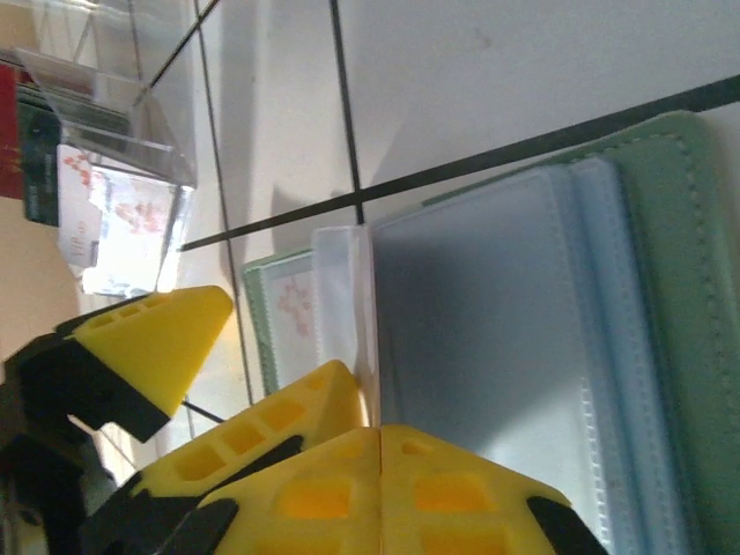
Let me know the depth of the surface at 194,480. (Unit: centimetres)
about 10.3 cm
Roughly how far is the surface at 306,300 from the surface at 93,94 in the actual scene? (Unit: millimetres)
about 192 mm
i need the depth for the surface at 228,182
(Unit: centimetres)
about 21.0 cm
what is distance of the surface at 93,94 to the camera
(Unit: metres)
about 0.251 m
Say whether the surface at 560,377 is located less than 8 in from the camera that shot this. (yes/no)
yes
